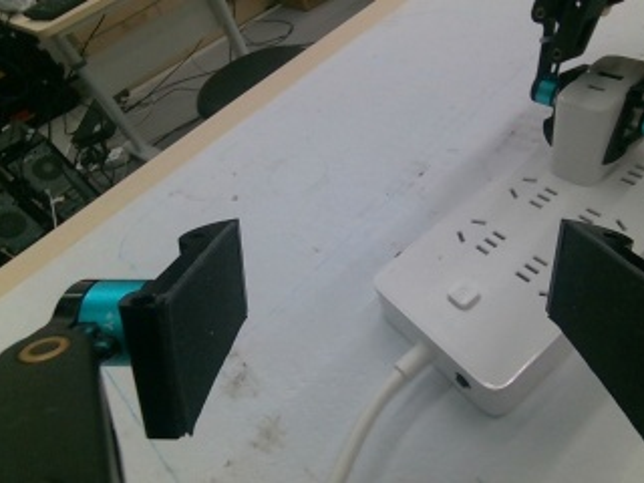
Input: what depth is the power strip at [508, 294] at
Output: about 19.7 centimetres
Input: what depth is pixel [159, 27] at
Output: about 161.2 centimetres
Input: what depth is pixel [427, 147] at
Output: about 32.9 centimetres
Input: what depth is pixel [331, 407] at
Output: about 22.1 centimetres
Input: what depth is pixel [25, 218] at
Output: about 127.2 centimetres
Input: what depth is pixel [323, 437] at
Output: about 21.2 centimetres
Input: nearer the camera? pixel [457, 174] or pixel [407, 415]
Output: pixel [407, 415]
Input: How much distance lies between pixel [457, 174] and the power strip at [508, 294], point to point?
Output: about 12.7 centimetres
